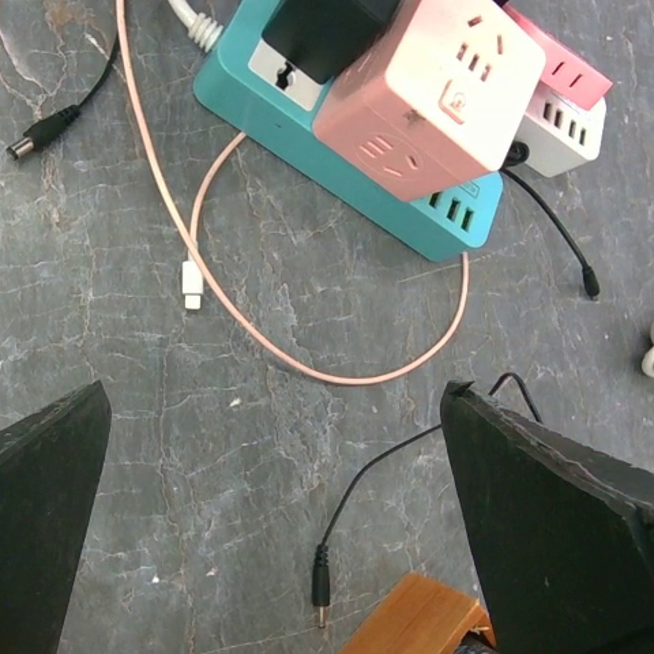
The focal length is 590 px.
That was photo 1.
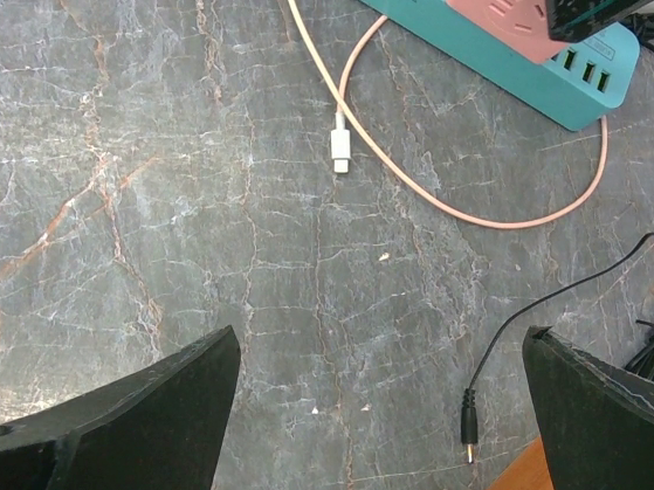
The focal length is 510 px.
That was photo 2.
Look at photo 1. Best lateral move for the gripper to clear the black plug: right.
